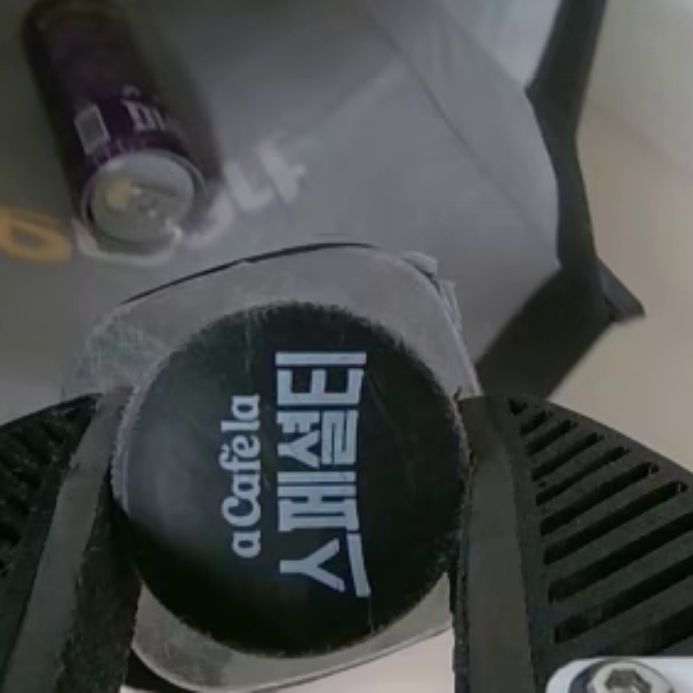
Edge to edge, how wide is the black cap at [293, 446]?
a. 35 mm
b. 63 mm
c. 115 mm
a
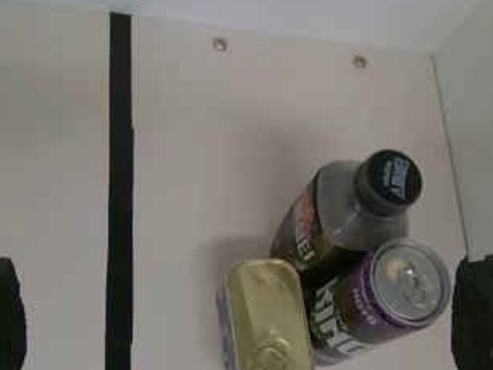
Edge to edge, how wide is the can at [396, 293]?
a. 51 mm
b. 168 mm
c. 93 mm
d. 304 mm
a
